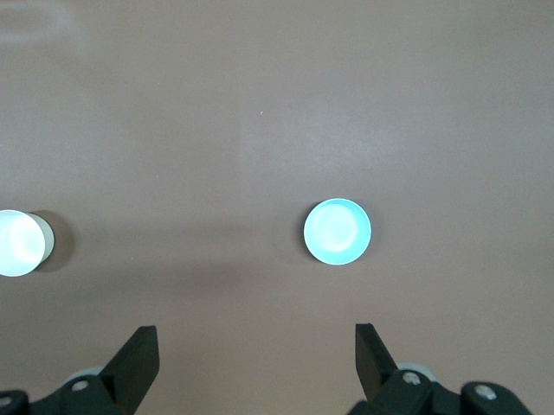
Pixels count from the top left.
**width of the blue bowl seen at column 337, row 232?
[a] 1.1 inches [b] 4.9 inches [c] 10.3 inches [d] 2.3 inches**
[b] 4.9 inches

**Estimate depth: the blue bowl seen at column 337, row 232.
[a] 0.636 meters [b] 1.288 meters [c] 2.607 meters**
[a] 0.636 meters

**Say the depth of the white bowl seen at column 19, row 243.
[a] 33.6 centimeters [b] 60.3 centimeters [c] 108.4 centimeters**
[b] 60.3 centimeters

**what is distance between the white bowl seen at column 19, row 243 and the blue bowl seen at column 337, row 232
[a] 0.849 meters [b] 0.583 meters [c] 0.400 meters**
[b] 0.583 meters

